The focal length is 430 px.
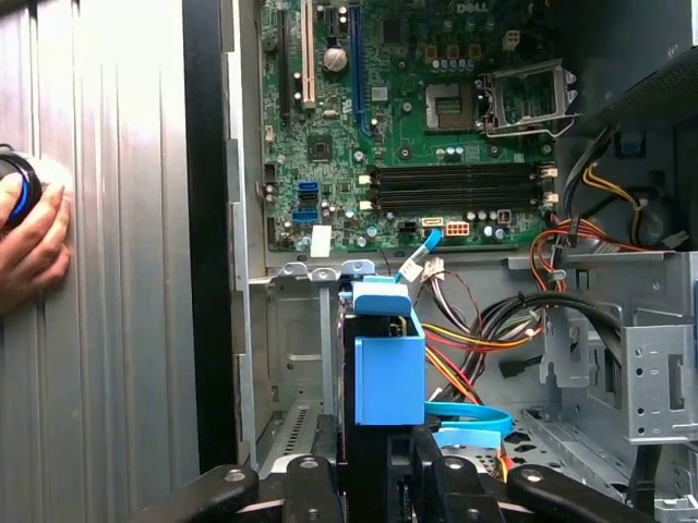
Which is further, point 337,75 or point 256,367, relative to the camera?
point 337,75

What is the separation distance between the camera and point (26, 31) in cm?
39.0

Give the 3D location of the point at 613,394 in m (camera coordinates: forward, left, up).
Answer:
(0.363, -0.225, -0.109)

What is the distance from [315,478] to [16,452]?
0.430 meters

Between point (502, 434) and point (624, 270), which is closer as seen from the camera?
point (502, 434)

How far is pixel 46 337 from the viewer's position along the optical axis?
0.389 m

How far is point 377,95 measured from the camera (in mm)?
362

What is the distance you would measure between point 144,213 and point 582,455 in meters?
0.397

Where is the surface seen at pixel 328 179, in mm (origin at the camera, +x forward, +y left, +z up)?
(363, 17, 74)

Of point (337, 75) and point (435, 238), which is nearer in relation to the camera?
point (435, 238)

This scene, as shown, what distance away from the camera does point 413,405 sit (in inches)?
4.80

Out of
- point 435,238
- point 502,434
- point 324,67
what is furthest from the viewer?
point 324,67

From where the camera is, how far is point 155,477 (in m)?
0.390

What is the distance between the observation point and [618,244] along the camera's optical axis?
0.319 metres

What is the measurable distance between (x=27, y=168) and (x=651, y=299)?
1.572 ft

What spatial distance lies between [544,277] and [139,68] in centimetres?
40.0

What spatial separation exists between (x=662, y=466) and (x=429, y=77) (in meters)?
0.316

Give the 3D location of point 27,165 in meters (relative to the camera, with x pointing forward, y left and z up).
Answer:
(0.371, 0.280, 0.089)

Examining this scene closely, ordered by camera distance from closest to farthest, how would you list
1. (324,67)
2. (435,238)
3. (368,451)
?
(368,451), (435,238), (324,67)

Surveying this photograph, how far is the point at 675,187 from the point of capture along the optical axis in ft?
1.197

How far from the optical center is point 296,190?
36.3 cm

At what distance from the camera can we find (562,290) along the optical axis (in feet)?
1.102

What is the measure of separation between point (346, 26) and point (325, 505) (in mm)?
370
